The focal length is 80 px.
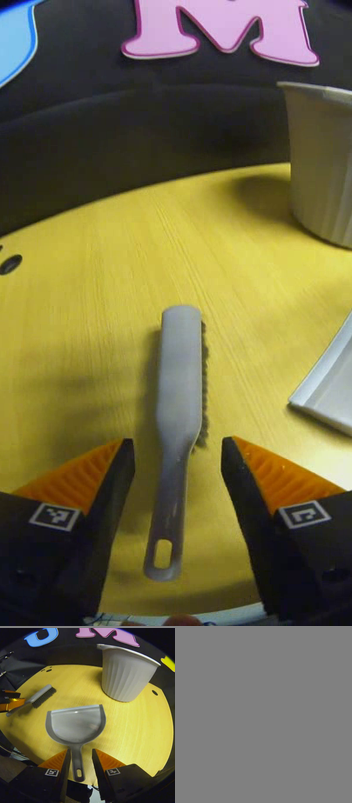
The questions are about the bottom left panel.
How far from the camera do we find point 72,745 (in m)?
0.187

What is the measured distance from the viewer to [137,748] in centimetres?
19.7

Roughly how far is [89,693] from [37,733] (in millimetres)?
258

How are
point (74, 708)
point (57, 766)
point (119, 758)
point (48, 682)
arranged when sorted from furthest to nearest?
point (48, 682), point (74, 708), point (119, 758), point (57, 766)

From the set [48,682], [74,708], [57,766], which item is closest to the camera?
[57,766]

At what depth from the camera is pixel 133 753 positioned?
0.626 ft

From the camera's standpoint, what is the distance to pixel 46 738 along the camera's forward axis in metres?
0.214

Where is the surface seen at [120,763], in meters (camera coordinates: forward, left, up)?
(0.086, -0.052, -0.078)

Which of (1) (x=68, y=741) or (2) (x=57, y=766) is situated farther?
(1) (x=68, y=741)

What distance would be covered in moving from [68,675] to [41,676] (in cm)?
21.9

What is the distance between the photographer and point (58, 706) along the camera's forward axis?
0.272 metres

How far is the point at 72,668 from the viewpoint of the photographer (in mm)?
436

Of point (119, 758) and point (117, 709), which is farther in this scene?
point (117, 709)

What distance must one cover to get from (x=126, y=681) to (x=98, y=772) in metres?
0.232

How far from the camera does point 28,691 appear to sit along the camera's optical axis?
337 mm

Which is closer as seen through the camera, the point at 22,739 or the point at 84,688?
the point at 22,739

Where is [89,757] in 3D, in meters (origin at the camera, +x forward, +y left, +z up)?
(0.191, -0.009, -0.134)

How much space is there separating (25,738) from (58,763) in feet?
0.720

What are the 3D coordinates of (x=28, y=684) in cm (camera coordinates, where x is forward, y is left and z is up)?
(37.7, 39.7, 25.2)

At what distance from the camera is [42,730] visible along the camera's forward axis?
0.743 ft

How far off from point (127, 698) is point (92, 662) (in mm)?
404

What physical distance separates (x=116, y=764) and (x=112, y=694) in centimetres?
24.5

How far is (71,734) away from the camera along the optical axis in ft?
0.749
